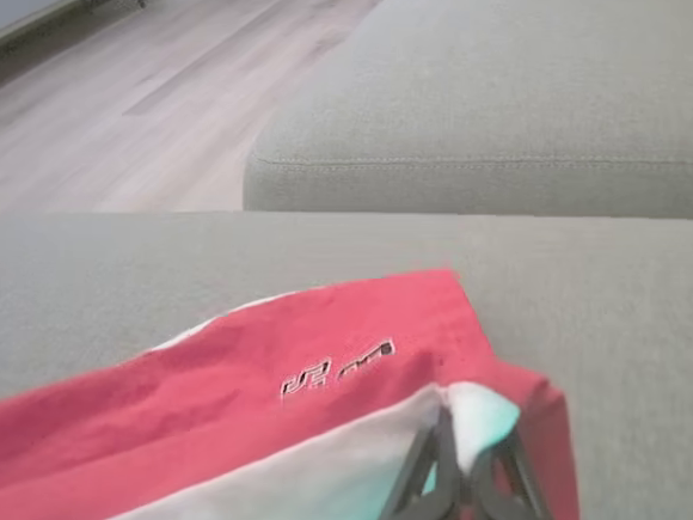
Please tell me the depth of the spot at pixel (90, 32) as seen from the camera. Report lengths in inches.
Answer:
115.5 inches.
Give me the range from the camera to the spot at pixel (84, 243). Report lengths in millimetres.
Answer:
492 millimetres.
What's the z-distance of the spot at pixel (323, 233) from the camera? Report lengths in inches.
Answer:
16.5 inches.
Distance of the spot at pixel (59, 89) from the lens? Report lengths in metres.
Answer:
2.311 metres.
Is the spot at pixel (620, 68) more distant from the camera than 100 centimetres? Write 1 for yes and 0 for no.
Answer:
0
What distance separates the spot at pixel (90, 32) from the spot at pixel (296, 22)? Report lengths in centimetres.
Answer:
104.0 centimetres.
